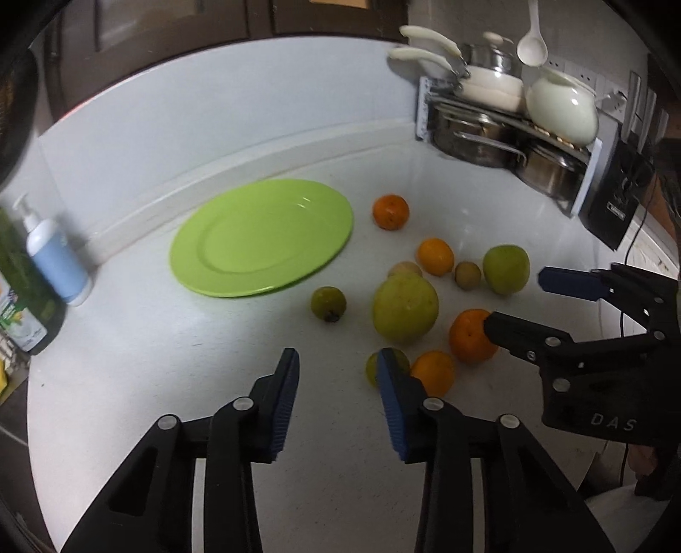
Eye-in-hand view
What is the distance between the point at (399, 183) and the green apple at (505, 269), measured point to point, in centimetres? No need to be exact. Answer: 24
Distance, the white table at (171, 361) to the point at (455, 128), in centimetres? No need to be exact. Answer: 59
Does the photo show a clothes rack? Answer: no
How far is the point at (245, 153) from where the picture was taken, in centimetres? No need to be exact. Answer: 37
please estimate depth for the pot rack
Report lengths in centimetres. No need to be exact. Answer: 36
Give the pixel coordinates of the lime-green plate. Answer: (261, 238)
